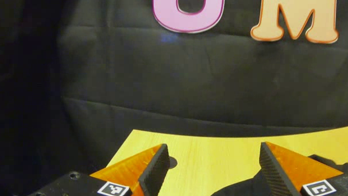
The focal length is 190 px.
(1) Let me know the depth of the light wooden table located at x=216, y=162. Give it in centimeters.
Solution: I'd estimate 39.9 cm.
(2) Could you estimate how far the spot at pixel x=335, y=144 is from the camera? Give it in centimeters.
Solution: Around 36.0 cm.
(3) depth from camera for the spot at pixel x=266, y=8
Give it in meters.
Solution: Estimated at 0.418 m.
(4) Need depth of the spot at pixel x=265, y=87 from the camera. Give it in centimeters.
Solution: 52.5 cm, roughly.
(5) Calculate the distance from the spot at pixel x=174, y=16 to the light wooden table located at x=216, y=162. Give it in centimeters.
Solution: About 49.7 cm.
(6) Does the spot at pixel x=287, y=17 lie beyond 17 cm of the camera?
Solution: Yes
